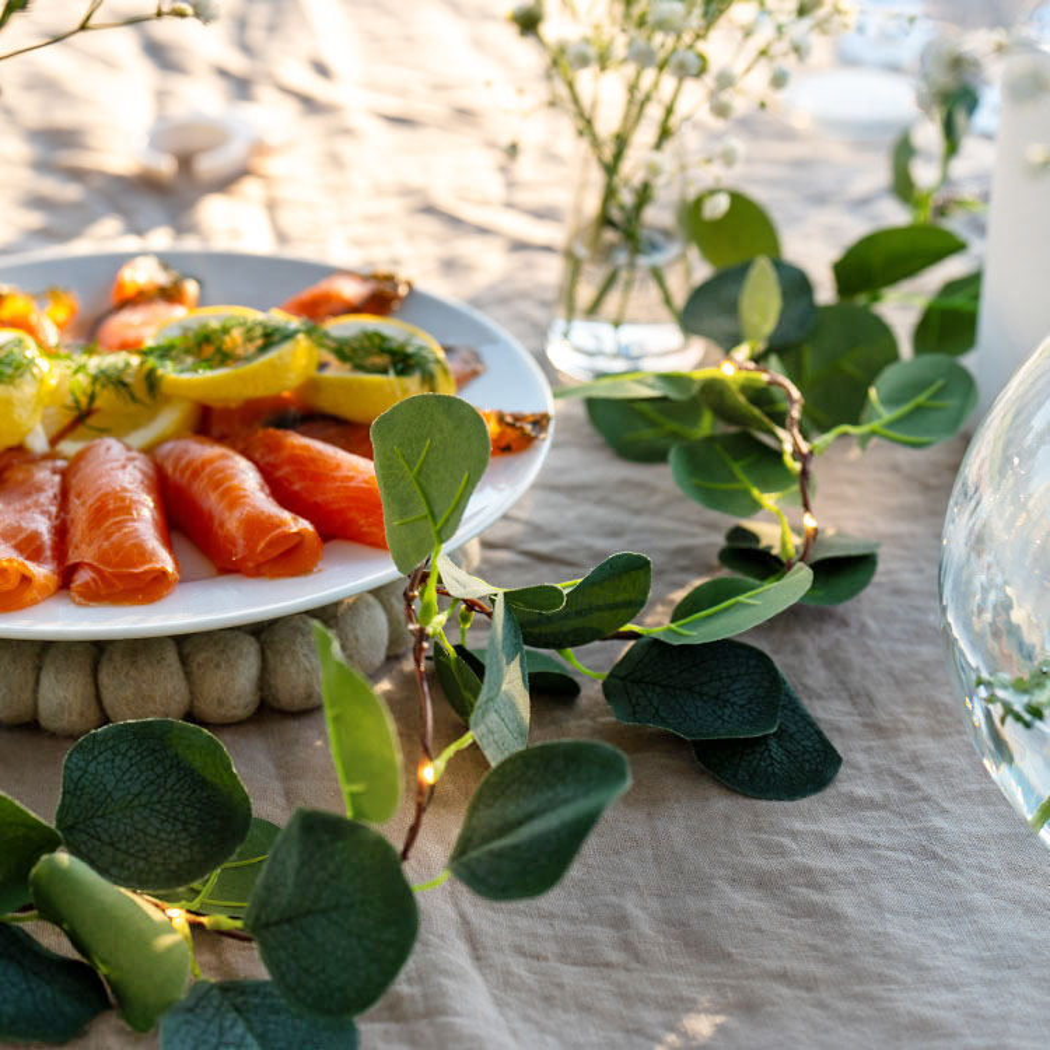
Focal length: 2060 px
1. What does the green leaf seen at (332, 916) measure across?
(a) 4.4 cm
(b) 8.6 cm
a
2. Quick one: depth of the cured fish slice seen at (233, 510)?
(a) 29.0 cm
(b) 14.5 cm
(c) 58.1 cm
c
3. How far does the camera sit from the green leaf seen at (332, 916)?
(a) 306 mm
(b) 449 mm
b
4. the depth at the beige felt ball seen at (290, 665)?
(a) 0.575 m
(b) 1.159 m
a
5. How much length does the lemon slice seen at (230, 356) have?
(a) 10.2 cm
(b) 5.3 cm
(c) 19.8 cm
b
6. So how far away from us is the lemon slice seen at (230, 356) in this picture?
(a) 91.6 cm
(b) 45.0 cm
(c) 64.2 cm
c
